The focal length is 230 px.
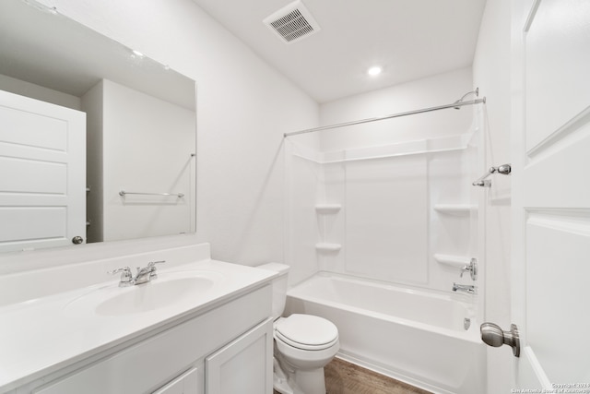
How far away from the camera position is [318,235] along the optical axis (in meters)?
2.84

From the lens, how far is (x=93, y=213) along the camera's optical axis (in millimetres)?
1050

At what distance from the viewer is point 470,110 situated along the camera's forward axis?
6.99 feet

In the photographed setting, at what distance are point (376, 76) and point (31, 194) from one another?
8.53 ft

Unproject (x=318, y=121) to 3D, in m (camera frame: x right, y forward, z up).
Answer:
(0.30, 2.95, 0.95)

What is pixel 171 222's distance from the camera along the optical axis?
133 centimetres

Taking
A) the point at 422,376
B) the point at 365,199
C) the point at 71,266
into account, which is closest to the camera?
the point at 71,266

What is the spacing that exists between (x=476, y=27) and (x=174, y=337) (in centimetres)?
255

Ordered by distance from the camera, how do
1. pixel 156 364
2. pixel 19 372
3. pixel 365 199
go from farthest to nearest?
1. pixel 365 199
2. pixel 156 364
3. pixel 19 372

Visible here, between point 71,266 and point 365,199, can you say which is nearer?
point 71,266

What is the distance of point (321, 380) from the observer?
1.48 metres

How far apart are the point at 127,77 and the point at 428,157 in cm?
245

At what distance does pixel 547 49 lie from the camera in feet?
1.37

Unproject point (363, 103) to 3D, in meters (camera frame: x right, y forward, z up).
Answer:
(0.78, 2.66, 1.06)

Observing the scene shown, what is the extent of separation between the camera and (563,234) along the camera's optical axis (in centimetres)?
37

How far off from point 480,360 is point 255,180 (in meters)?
1.92

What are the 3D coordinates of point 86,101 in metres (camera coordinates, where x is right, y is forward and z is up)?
(-0.93, 1.04, 0.42)

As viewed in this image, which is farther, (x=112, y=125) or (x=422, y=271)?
(x=422, y=271)

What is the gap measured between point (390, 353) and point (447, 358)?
1.19 ft

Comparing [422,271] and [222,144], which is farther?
[422,271]

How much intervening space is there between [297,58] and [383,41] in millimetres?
700

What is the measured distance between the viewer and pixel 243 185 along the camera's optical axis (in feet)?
5.97

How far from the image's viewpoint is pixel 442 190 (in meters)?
2.25
